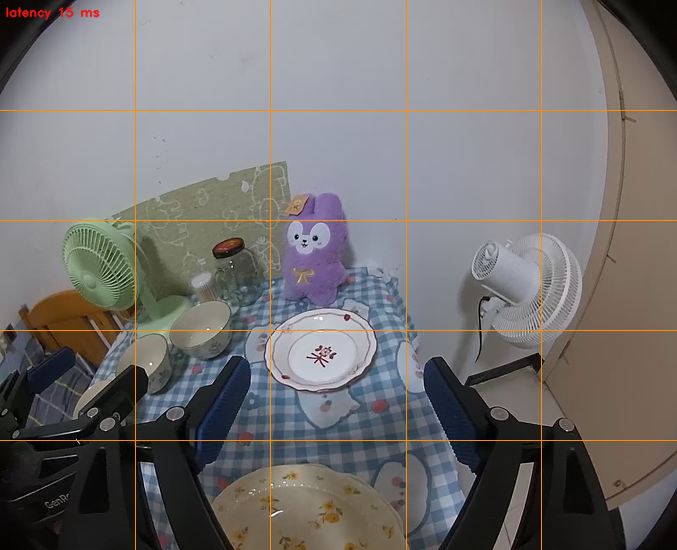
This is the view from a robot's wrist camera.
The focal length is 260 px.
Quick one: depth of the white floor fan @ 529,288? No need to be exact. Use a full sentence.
From the viewpoint of this photo, the white floor fan @ 529,288 is 19 in away.
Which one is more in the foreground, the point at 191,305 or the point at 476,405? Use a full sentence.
Of the point at 191,305 and the point at 476,405, the shallower in depth is the point at 476,405.
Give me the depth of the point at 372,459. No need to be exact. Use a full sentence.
The camera's distance to the point at 372,459 comes out to 11 in.
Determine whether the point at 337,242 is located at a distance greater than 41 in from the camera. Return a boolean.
False
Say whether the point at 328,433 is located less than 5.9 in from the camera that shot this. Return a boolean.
False
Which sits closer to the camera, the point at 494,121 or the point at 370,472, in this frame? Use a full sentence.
Between the point at 494,121 and the point at 370,472, the one more in the foreground is the point at 370,472.
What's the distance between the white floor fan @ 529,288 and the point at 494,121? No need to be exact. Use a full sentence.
Going straight from the white floor fan @ 529,288 to the point at 494,121 covers 16 in.
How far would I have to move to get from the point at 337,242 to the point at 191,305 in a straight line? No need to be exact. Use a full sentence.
The distance of the point at 337,242 from the point at 191,305 is about 16 in.
